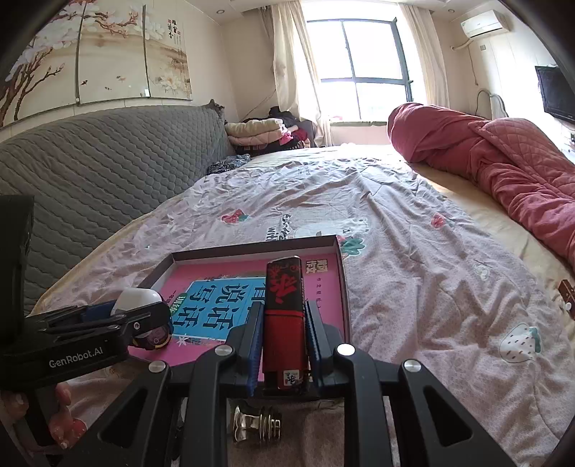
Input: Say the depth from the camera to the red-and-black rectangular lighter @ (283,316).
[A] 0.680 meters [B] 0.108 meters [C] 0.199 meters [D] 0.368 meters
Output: B
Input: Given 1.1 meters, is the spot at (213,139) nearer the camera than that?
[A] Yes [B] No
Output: B
